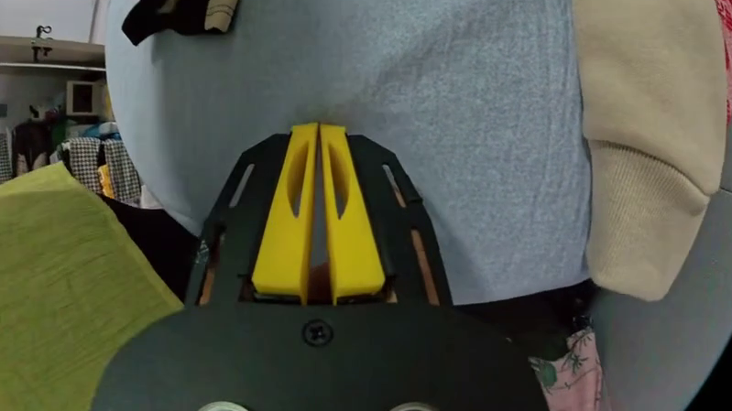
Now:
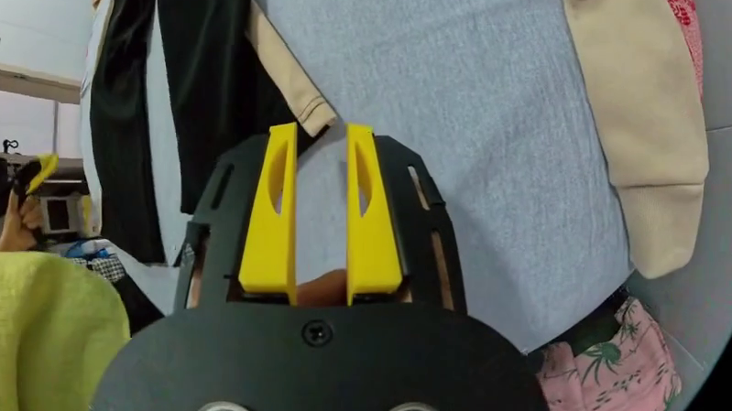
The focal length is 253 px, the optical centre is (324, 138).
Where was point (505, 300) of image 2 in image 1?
hidden
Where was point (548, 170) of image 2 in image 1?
[499, 84]
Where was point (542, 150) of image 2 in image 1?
[497, 59]
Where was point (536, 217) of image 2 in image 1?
[470, 135]
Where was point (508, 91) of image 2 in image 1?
out of view
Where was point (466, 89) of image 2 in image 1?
out of view
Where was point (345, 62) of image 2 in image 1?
out of view
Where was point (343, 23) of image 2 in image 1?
out of view
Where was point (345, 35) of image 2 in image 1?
out of view
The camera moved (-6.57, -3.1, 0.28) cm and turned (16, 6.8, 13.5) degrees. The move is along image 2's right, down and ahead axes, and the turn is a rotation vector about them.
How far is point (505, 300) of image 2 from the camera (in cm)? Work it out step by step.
In image 1: hidden, so can't triangulate
Estimated depth ~ 11.3 cm
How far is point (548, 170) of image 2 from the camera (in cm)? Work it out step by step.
In image 1: (499, 84)
Lens distortion: too large to triangulate
Estimated depth ~ 11.3 cm
